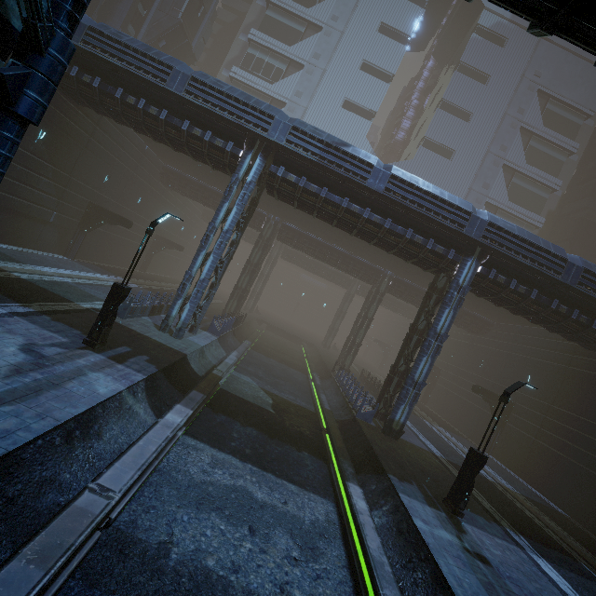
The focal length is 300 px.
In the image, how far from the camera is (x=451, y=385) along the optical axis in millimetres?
34594

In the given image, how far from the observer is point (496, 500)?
15.0 m

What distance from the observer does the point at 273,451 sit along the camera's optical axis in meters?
11.9

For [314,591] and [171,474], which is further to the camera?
[171,474]

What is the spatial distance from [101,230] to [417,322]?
91.1 ft

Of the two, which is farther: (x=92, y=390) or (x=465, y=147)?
(x=465, y=147)

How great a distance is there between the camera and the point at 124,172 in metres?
26.4

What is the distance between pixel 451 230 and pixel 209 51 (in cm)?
6395

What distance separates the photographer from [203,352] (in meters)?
17.7

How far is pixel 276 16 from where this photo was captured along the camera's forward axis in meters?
42.6

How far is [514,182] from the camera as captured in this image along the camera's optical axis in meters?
43.4

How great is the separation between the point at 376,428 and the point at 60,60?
19.0 meters

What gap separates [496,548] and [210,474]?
33.0 feet

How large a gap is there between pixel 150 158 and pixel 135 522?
31.0 metres

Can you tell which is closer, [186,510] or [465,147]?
[186,510]

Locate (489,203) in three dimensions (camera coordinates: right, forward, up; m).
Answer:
(27.59, 42.97, 13.63)

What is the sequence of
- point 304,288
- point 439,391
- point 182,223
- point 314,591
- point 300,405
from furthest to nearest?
point 304,288, point 182,223, point 439,391, point 300,405, point 314,591

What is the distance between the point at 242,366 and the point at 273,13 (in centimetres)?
5025

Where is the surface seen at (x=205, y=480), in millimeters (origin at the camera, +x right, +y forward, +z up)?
(-2672, 8594, -5277)

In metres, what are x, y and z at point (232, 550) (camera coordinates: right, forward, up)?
(-1.51, 6.84, -5.80)

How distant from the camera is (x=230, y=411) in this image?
13.6 meters

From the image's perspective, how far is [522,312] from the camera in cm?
1864

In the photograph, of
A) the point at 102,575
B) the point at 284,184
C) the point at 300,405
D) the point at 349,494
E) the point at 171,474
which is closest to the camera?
the point at 102,575
